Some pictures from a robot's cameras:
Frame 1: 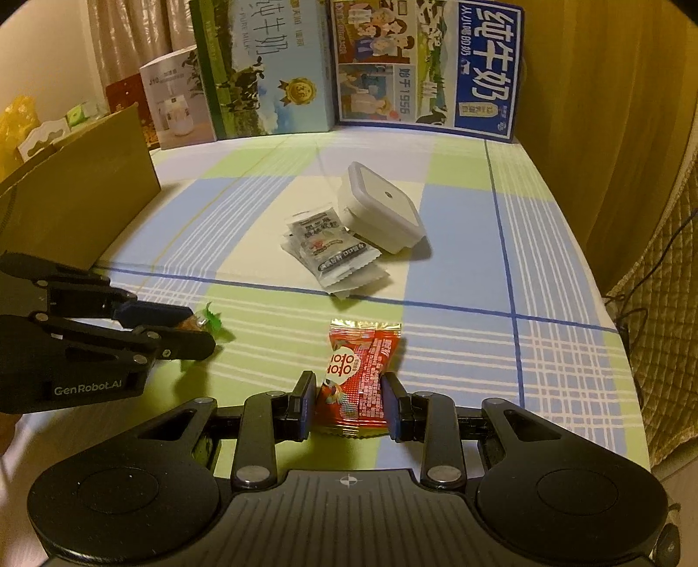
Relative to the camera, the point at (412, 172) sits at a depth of 343 mm.
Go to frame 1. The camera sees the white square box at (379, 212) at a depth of 208 mm.
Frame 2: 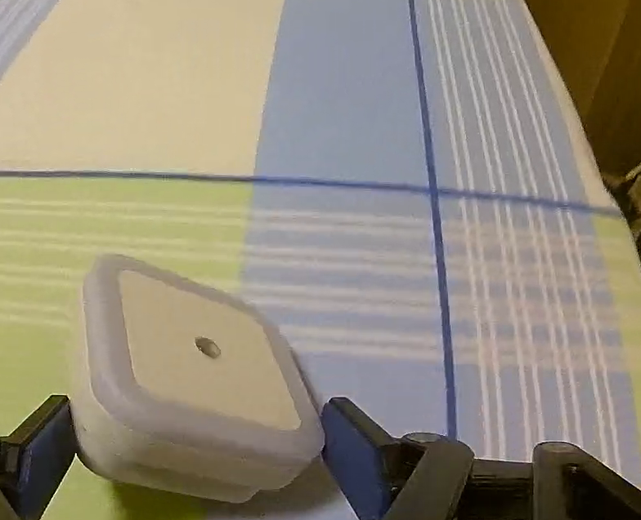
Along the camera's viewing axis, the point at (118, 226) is 235 mm out.
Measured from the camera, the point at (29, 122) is 269 mm away.
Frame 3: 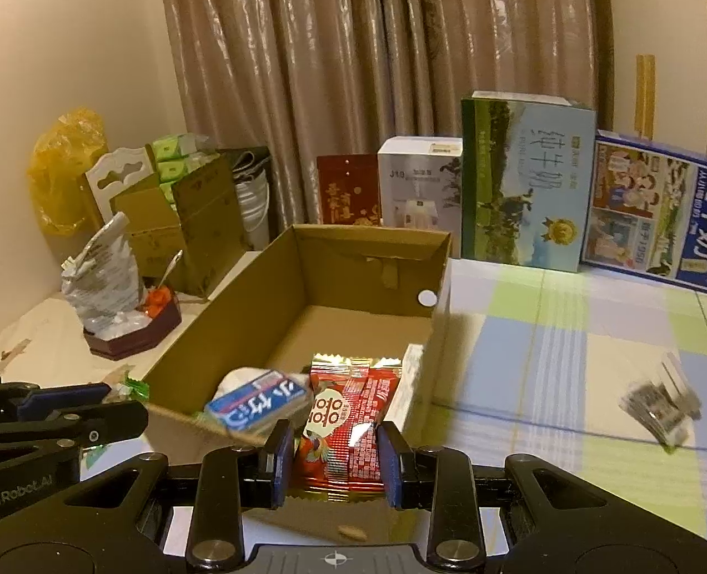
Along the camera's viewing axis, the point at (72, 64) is 1243 mm out.
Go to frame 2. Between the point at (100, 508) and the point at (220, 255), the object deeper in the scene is the point at (220, 255).
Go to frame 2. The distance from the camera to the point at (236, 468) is 119 mm.
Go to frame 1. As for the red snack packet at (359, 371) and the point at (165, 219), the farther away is the point at (165, 219).
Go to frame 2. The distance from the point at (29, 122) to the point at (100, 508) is 193 mm.
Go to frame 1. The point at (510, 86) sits 348 mm from the camera.
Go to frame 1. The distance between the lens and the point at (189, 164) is 427 mm.
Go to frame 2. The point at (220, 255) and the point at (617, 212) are 178 mm apart.
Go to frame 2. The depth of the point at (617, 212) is 256 mm.
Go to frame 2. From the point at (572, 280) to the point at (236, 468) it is 167 mm.
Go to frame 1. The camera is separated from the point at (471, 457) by 126 mm.
